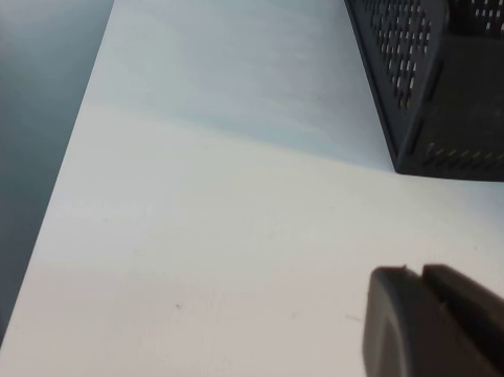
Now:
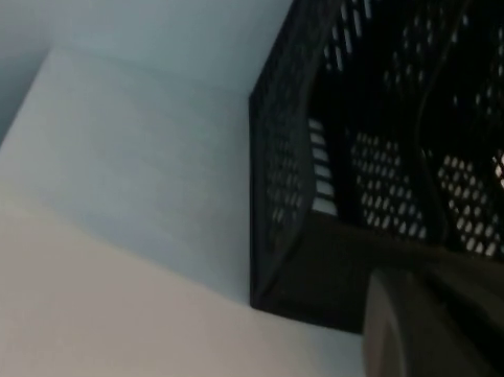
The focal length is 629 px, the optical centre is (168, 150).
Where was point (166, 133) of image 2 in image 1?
[258, 29]
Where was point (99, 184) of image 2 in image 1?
[199, 84]
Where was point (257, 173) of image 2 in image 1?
[368, 46]
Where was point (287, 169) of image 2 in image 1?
[405, 15]
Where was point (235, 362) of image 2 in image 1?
[389, 224]
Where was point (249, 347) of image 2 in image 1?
[401, 208]
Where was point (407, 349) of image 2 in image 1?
on the gripper
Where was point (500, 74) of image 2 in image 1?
out of view
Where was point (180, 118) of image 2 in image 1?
[270, 14]
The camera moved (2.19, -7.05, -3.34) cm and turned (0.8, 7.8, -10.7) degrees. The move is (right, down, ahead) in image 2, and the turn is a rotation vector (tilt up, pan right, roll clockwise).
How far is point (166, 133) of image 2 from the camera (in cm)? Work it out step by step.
Match in image 1: (258, 29)
Lens distortion: small
Without the rotation = (258, 29) rotated by (-0.8, -7.8, 10.7) degrees = (192, 50)
Parallax in y = 50 - 133 = -83 px
Pixels from centre = 50 - 150 = -100 px
Depth = (focal length * move down - pixels from centre * move ahead) / parallax = (629 * (-7.05) - (-100) * (-3.34)) / (-83) = (-4434.45 - 334) / (-83) = -4768.45 / (-83) = 57.5 cm
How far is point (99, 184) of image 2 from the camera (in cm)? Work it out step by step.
Match in image 1: (199, 84)
Lens distortion: small
Without the rotation = (199, 84) rotated by (-0.8, -7.8, 10.7) degrees = (125, 92)
Parallax in y = 92 - 184 = -92 px
Pixels from centre = 92 - 150 = -58 px
Depth = (focal length * move down - pixels from centre * move ahead) / parallax = (629 * (-7.05) - (-58) * (-3.34)) / (-92) = (-4434.45 - 193.72) / (-92) = -4628.17 / (-92) = 50.3 cm
